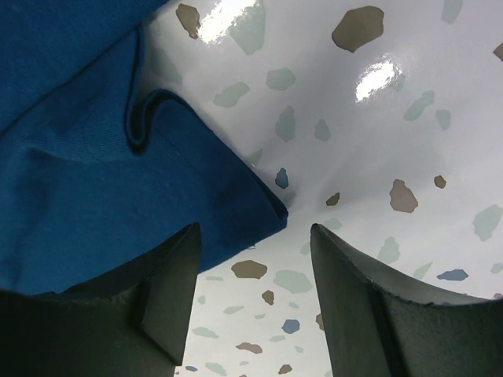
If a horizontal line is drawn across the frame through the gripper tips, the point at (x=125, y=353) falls below it.
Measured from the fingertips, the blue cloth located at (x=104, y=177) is 8.3 centimetres away.
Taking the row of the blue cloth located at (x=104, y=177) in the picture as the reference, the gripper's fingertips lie below it.
